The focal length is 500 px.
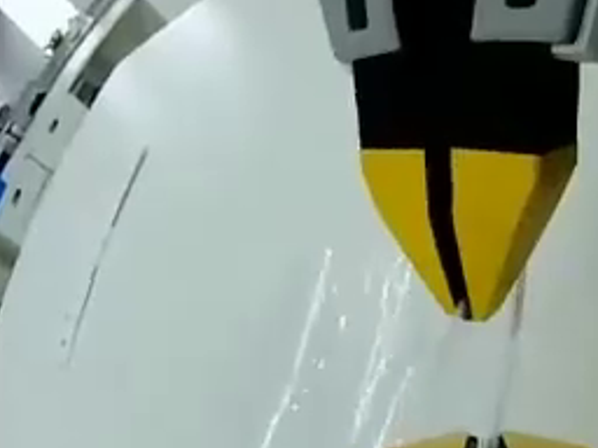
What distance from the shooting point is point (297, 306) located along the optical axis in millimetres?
307

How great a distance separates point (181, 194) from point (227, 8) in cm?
54.3

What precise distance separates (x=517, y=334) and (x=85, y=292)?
500 millimetres

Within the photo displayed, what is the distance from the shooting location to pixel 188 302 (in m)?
0.390

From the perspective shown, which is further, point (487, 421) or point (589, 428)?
point (487, 421)

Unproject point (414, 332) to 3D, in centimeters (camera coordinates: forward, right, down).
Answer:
(24.2, 5.7, 5.5)

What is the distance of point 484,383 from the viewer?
0.664 feet

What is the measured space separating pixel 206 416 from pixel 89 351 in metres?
0.224

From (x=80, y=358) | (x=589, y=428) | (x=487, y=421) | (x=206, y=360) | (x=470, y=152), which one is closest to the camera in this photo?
(x=470, y=152)

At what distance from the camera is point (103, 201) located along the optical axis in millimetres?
672

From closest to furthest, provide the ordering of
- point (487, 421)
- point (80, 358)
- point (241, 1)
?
point (487, 421), point (80, 358), point (241, 1)

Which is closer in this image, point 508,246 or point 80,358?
point 508,246

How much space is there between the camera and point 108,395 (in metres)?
0.403

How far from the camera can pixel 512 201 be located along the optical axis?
0.380 feet

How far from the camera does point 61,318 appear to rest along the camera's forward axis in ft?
1.853

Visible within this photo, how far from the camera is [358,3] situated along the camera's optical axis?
124 mm

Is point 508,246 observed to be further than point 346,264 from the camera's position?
No

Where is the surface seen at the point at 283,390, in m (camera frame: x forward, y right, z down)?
(0.277, -0.013, 0.095)

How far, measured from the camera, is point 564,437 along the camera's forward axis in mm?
165

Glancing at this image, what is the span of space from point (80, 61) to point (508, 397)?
331.9cm

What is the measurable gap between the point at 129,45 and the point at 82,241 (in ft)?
9.919

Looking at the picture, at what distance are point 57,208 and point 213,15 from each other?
1.559 ft

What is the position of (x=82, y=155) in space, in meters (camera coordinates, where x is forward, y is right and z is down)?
(0.949, -0.459, -0.130)
